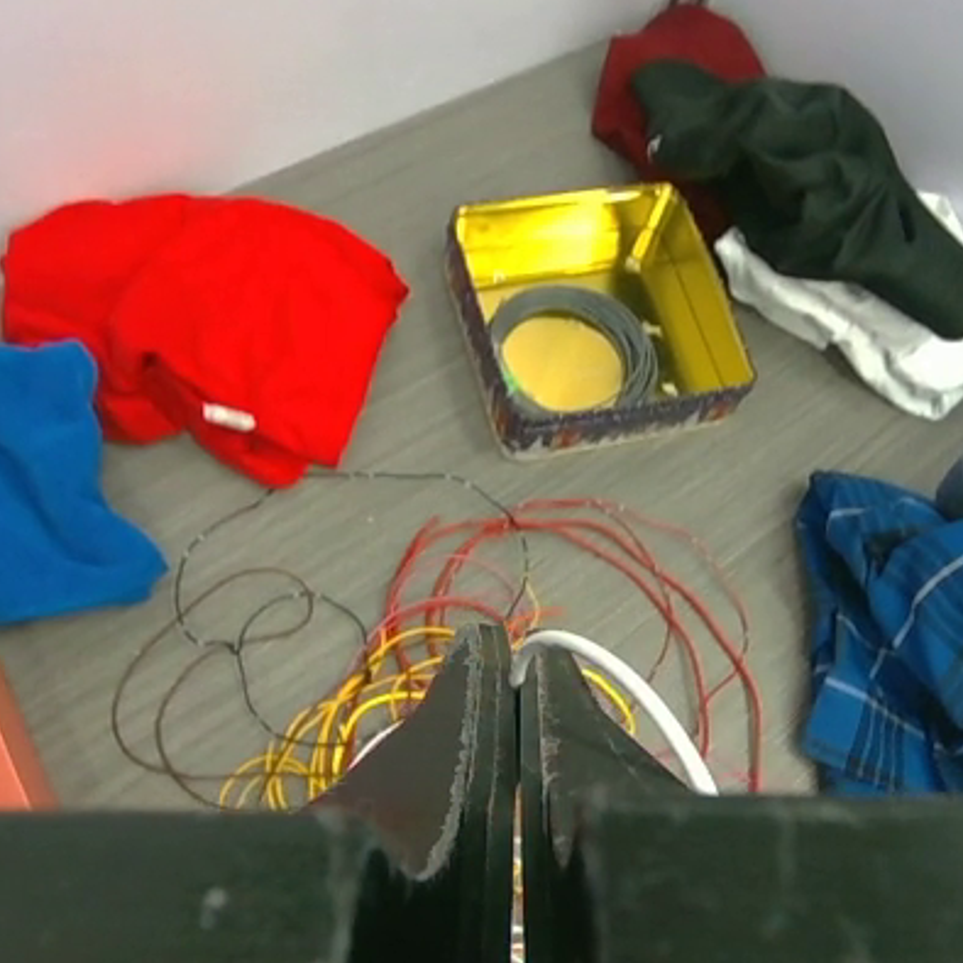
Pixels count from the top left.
I need the width of the shiny gold metal tin @ x=626, y=243. (Unit: m)
0.180
Find the depth of the shiny gold metal tin @ x=626, y=243. (Unit: m)
0.709
